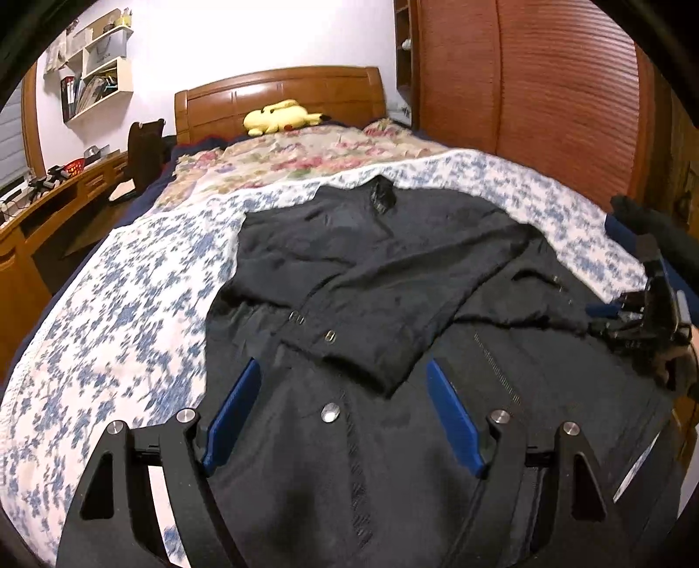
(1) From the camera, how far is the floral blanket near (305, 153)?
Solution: 39.2 in
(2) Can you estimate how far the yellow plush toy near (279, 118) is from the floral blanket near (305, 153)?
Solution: 20.2 in
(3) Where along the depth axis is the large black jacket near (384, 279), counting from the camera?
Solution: 11.1 in
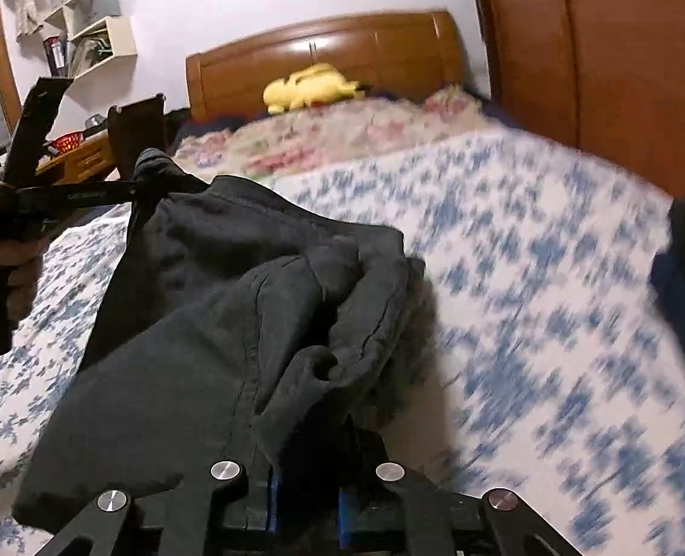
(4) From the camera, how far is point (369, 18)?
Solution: 65.8 in
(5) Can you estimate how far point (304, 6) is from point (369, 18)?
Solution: 14.9 in
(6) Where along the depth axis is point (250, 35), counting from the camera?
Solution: 69.9 in
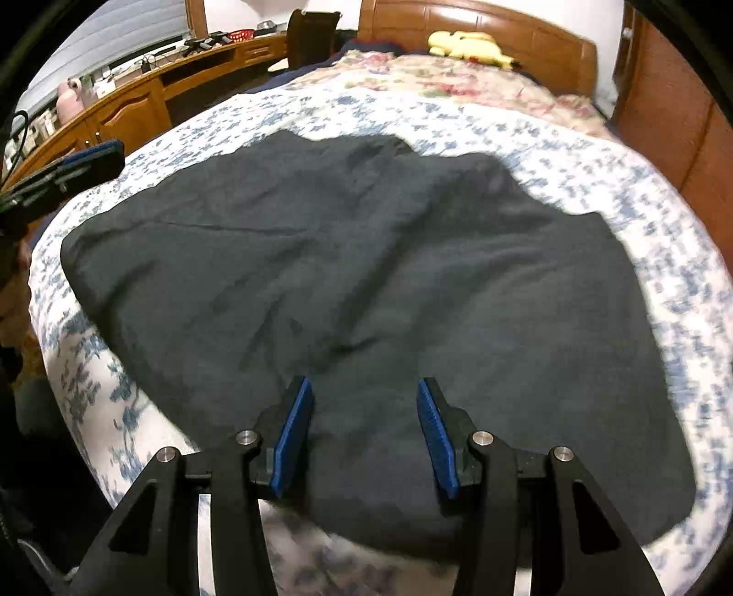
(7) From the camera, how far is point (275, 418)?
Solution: 3.3 in
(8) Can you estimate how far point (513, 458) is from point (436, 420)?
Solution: 1.2 in
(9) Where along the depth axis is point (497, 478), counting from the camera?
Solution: 2.2 in
